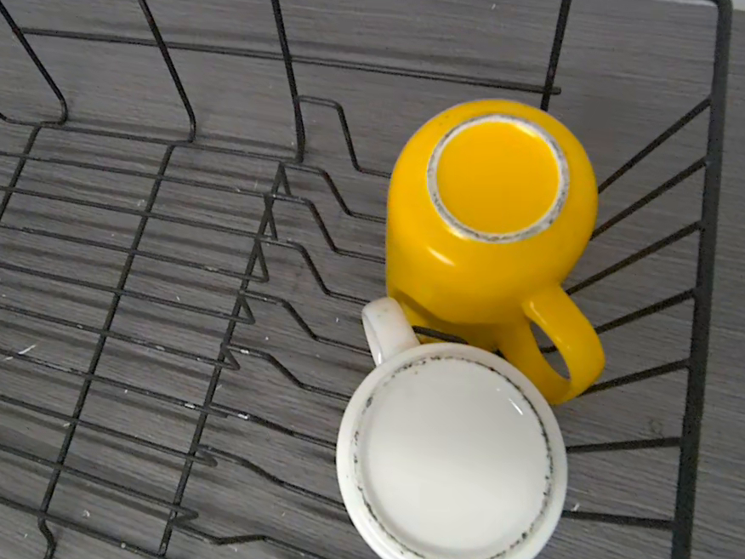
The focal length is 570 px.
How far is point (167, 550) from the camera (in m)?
0.32
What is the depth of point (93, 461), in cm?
34.6
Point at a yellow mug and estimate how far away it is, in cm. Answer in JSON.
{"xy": [494, 190], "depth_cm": 21.5}
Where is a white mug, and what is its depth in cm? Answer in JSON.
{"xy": [449, 430], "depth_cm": 20.8}
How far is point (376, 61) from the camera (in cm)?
39.7
